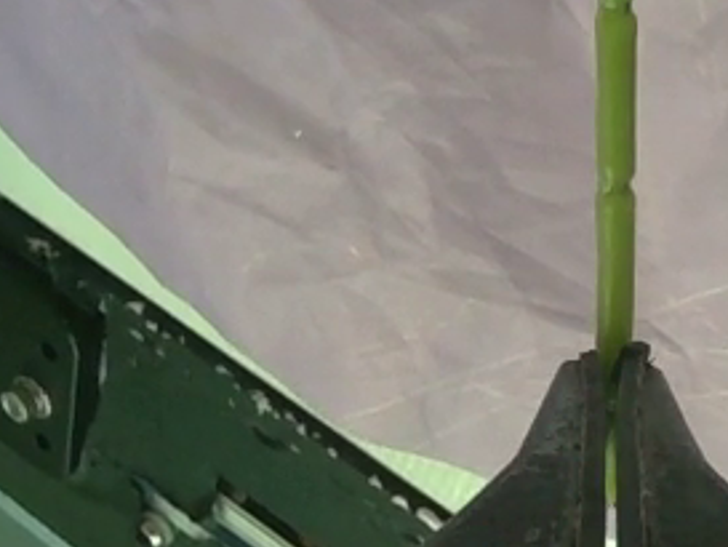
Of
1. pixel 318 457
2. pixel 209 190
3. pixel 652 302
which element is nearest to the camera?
pixel 652 302

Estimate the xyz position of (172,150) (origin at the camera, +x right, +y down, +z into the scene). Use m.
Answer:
(-0.041, -0.028, 0.273)

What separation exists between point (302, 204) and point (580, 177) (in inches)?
2.57

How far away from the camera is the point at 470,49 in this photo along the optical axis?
0.21 m

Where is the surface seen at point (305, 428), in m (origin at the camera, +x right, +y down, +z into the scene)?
(-0.013, 0.039, 0.302)

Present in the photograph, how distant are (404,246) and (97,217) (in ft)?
0.34

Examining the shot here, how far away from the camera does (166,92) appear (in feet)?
0.85

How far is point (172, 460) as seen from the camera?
1.127 ft

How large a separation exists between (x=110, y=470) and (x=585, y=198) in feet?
0.65

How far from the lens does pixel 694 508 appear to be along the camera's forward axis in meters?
0.09

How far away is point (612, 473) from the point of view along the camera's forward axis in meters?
0.10

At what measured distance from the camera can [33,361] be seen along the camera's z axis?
13.66 inches

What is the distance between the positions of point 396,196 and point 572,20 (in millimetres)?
54

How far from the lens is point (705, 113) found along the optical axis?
19.1 cm

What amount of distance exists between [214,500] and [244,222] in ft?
0.33

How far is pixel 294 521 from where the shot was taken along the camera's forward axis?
0.32 metres

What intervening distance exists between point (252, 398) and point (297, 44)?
113mm

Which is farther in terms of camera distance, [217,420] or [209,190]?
[217,420]

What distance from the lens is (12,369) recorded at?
0.36 m

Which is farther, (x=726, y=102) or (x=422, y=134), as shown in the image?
(x=422, y=134)

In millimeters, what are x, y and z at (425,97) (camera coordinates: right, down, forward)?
(12, -33, 219)

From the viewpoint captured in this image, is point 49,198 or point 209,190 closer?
point 209,190

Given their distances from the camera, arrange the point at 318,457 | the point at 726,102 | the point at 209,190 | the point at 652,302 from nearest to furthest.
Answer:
the point at 726,102 < the point at 652,302 < the point at 209,190 < the point at 318,457
